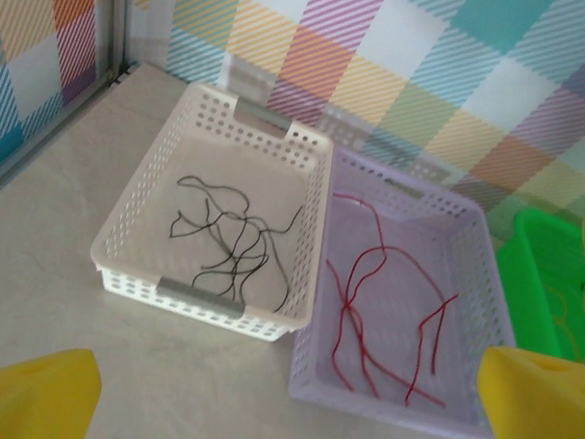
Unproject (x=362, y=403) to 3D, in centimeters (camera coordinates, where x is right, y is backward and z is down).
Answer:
(6.2, -33.3, 16.4)

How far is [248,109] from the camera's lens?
1.691 ft

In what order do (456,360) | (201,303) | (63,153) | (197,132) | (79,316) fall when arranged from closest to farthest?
1. (201,303)
2. (79,316)
3. (63,153)
4. (456,360)
5. (197,132)

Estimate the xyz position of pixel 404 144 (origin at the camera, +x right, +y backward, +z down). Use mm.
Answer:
(184, -626, -122)

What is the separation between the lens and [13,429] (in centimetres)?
6.5

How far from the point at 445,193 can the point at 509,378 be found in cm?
52.3

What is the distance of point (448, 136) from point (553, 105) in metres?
0.139

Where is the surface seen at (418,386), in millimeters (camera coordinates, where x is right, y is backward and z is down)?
(152, -454, 202)

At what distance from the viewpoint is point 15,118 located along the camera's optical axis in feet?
1.519

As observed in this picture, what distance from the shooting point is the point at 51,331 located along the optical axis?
34.4cm

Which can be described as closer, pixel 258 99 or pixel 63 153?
pixel 63 153

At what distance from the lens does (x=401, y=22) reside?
0.497 m

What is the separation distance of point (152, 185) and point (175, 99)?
0.195m

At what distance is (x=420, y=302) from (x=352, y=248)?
0.121 m

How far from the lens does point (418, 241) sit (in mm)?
604

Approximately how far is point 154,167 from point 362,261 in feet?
0.990

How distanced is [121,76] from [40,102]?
13.7cm

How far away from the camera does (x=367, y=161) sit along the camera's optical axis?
0.542 metres

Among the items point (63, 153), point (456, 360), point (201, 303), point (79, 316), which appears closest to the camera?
point (201, 303)

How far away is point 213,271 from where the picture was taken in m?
0.435

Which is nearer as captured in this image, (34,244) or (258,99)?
(34,244)

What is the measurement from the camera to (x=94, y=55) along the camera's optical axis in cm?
58.2
